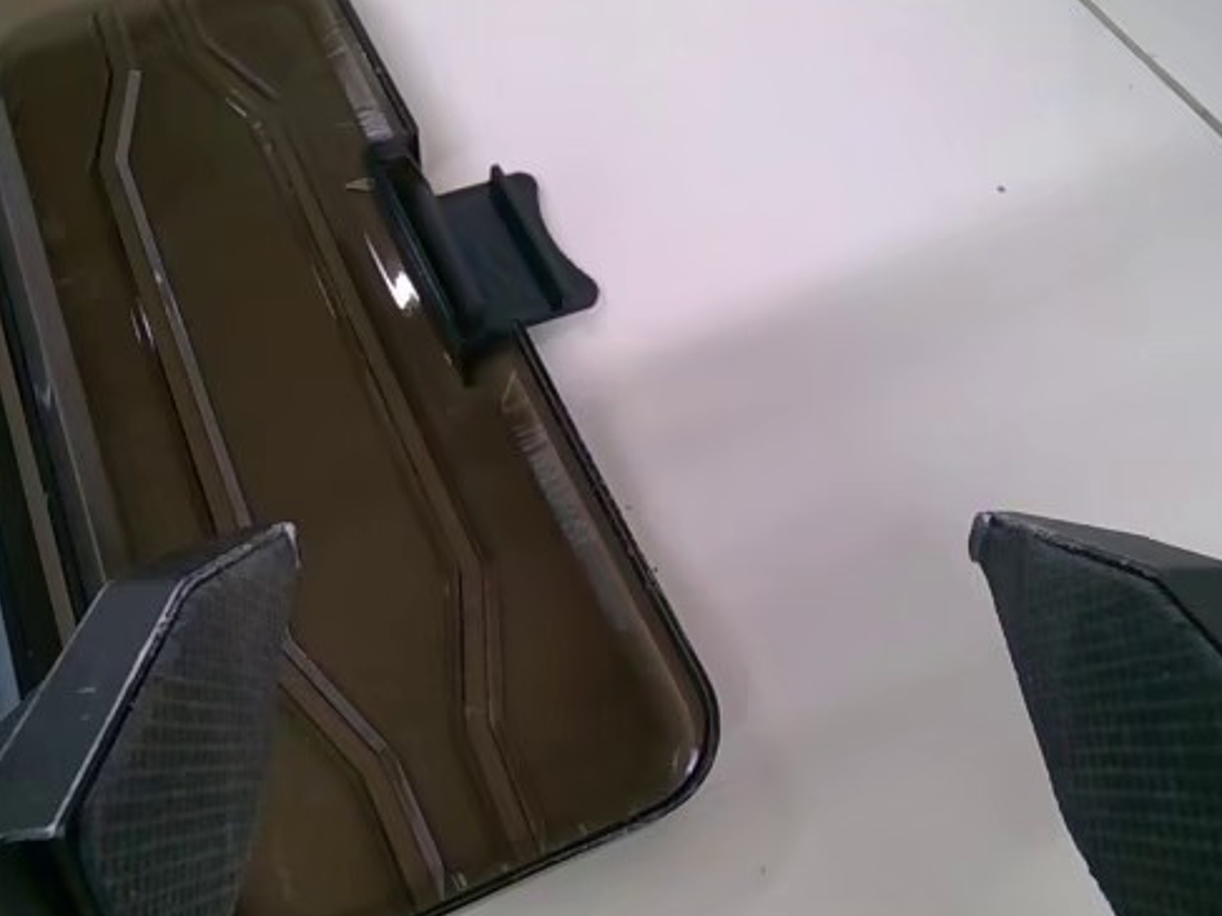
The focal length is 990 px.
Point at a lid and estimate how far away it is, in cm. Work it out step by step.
Pixel: (242, 335)
Edge pixels: (40, 509), (534, 356)
Span in pixels = sqrt((534 - 40)^2 + (509 - 356)^2) = 517 px
Actual span: about 8.8 cm
Distance = focal length * actual span / span in pixels = 990 * 8.8 / 517 = 16.9 cm
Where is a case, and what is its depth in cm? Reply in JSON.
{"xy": [186, 309], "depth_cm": 18.4}
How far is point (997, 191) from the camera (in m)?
0.204
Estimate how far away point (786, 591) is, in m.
0.161
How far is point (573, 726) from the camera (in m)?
0.148
